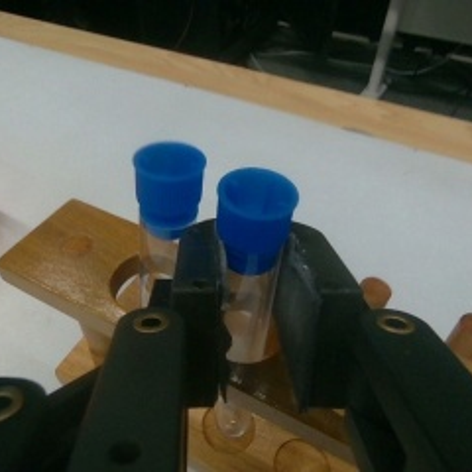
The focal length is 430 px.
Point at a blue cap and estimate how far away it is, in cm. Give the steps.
Position in the image: (256, 193)
Edges: (253, 274), (260, 170)
Apparent span = sqrt((260 - 253)^2 + (274 - 170)^2) = 104 px
Physical span: about 1.9 cm
Distance from the camera = focal length * physical span / apparent span = 430 * 1.9 / 104 = 7.9 cm
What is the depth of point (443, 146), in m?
0.349
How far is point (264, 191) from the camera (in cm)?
7.4
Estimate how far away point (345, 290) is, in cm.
7.0
